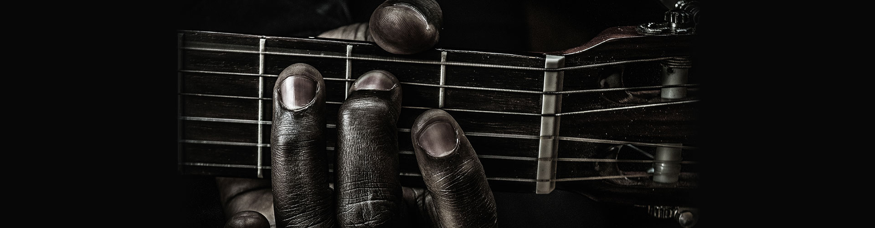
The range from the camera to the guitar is 0.23 m.
